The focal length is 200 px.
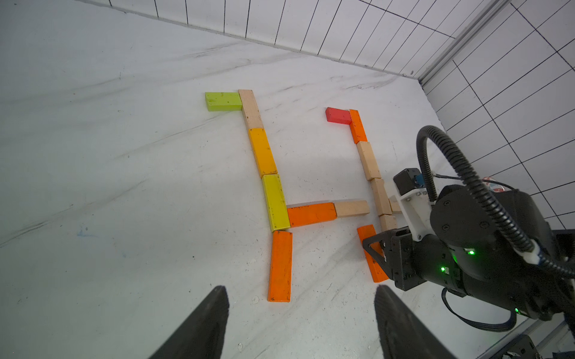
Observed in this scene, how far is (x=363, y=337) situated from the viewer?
0.30 m

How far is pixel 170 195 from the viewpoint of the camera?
0.28 metres

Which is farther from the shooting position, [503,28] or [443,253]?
[503,28]

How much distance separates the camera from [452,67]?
0.70 meters

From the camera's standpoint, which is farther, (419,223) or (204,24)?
(204,24)

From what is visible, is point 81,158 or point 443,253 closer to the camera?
point 443,253

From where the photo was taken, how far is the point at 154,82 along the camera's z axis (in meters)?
0.34

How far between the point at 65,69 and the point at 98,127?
0.11 meters

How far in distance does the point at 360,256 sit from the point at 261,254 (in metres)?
0.17

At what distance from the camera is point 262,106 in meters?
0.41

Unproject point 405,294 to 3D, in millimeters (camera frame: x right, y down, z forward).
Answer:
(190, 190, 358)

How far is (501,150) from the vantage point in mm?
590

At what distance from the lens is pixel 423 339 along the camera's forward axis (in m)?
0.06

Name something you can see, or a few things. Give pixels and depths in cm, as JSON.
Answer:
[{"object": "slanted orange leg", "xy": [280, 267], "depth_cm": 28.7}]

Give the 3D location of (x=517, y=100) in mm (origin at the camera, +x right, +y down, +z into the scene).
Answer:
(603, -207, 555)

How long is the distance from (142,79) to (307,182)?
0.33 metres

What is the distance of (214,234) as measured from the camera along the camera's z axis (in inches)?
11.23

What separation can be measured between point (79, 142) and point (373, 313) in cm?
48.3
